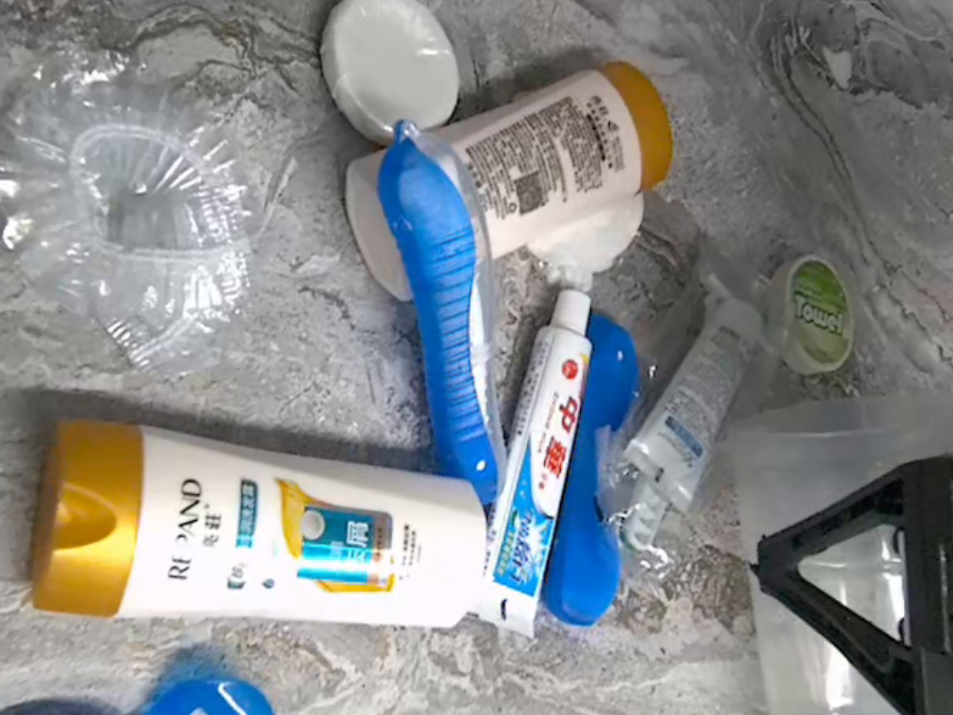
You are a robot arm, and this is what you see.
I need the length of the bottle near 184,524. A rough figure will do. Say it as you would aloud.

five inches

